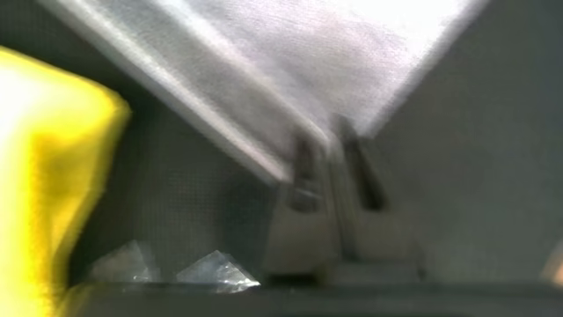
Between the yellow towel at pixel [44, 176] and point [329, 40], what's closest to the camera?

yellow towel at pixel [44, 176]

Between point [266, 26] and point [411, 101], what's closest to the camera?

point [266, 26]

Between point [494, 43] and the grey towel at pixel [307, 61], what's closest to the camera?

grey towel at pixel [307, 61]

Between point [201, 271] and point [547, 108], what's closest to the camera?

point [201, 271]

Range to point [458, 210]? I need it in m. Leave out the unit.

0.157

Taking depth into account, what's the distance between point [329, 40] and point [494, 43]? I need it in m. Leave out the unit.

0.099

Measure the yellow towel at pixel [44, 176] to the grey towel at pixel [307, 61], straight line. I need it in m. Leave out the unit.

0.107

